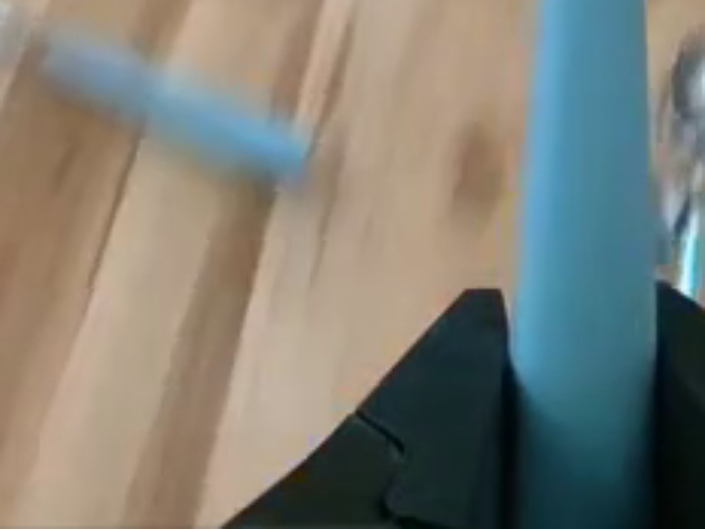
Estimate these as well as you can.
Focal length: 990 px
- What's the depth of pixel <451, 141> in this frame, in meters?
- Around 0.338 meters.
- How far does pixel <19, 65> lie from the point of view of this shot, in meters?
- Around 0.323 meters.
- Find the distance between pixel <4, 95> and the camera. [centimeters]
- Around 31.8 centimeters.
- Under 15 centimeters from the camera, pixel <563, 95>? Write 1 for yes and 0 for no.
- 1
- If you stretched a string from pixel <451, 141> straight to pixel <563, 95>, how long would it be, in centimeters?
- Around 24.9 centimeters.
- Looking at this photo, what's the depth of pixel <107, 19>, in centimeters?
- Around 33.6 centimeters.
